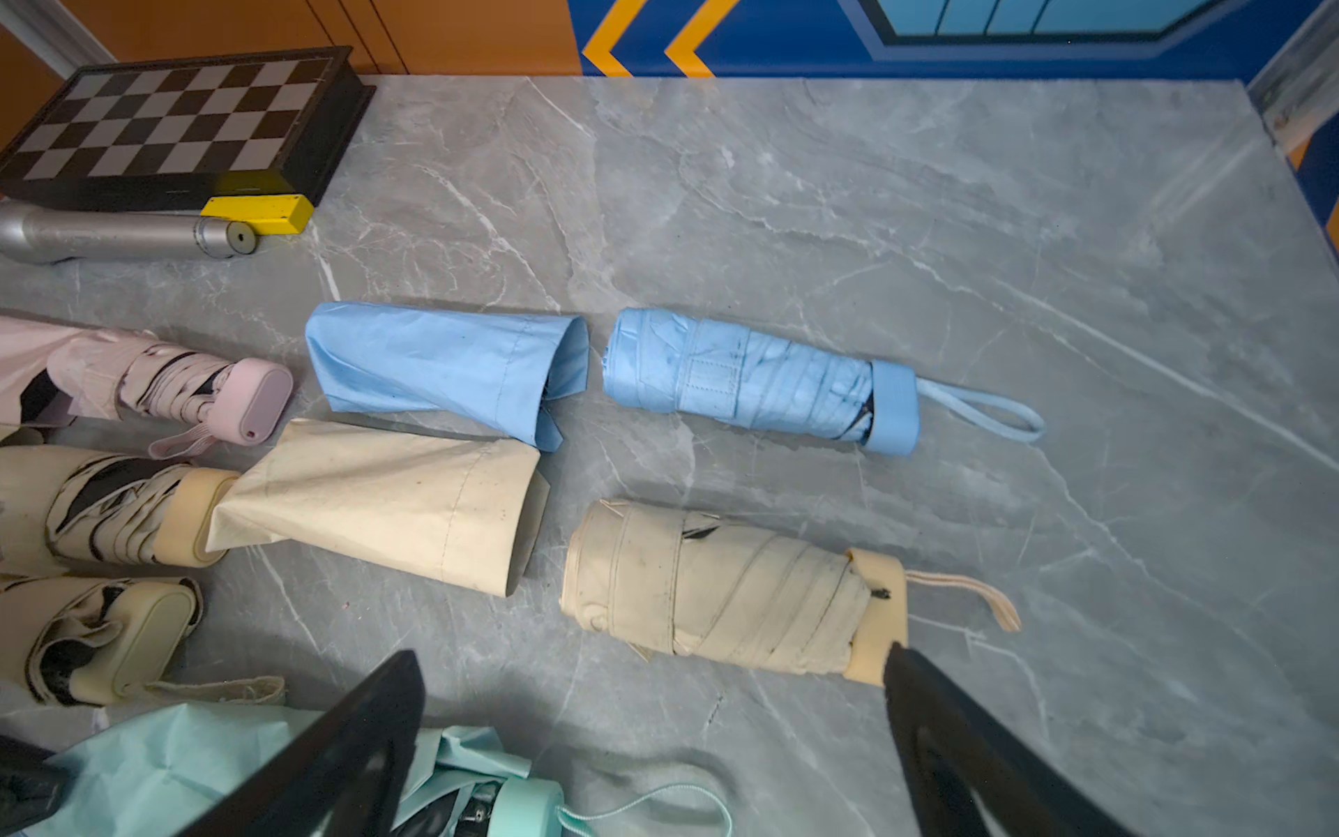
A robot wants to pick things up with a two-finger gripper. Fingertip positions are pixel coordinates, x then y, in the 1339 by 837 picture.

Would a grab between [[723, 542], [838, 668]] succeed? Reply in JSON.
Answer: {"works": false, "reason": "too_narrow"}

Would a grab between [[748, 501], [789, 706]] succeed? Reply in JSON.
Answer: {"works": true}

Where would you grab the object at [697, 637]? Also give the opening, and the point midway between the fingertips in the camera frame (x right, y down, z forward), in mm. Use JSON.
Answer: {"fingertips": [[717, 690], [742, 503]], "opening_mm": 84, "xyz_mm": [37, 83, 235]}

